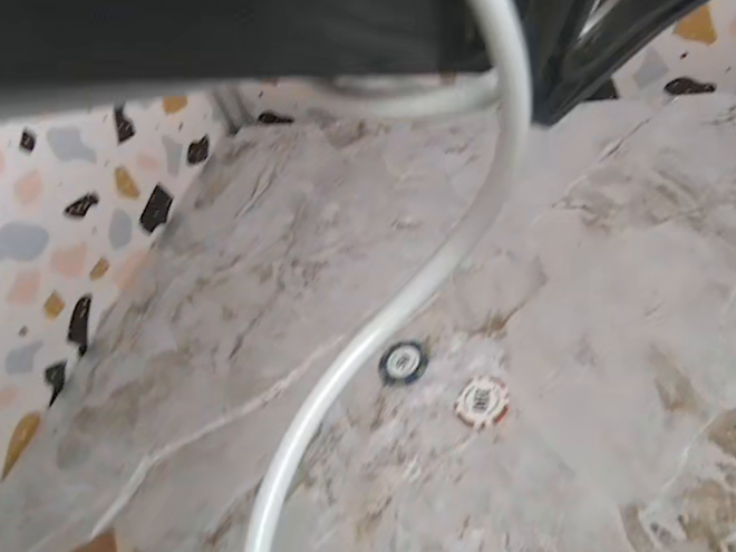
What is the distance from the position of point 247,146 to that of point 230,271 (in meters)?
0.196

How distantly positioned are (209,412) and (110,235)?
251mm

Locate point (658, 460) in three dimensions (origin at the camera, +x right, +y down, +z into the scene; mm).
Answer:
(191, 112, 483)

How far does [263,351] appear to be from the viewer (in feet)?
2.193

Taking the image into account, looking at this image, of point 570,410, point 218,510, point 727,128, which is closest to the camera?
point 570,410

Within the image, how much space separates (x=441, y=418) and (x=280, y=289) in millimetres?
220

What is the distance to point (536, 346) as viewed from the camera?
22.51 inches

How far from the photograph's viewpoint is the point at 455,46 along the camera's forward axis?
5.92 inches

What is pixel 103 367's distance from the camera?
0.723m

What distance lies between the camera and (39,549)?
61.1 cm

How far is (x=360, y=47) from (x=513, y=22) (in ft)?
0.101

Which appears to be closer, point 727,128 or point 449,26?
point 449,26

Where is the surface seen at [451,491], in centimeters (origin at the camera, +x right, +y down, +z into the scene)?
(5.9, 13.7, 52.1)

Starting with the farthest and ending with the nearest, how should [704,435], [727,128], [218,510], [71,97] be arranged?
[727,128] > [218,510] > [704,435] > [71,97]

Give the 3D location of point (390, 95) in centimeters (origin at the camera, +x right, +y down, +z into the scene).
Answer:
(0.5, -3.5, 15.5)

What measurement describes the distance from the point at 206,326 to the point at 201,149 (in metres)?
0.282

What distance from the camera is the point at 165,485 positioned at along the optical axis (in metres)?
0.610

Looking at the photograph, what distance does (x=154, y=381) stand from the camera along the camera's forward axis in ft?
2.259

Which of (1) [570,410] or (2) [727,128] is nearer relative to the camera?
(1) [570,410]

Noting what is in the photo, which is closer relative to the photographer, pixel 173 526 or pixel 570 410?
pixel 570 410

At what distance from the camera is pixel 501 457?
1.720ft

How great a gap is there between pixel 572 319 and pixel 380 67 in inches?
18.28

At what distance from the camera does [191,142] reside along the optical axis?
2.964 ft
